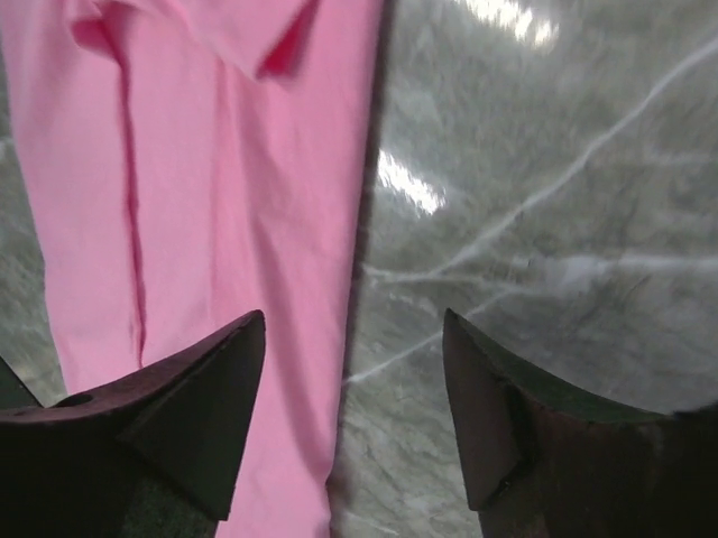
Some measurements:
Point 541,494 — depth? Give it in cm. Somewhere near 6.5 centimetres.
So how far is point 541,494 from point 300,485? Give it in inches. They're about 8.5 inches apart.
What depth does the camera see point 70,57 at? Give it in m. I'd say 0.228 metres.
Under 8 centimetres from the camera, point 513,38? no
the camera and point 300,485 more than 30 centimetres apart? no
